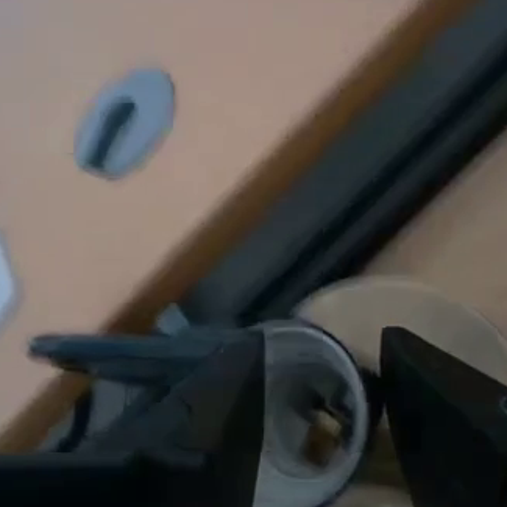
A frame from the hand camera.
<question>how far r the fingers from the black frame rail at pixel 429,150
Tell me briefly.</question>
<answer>Something like 0.093 meters.</answer>
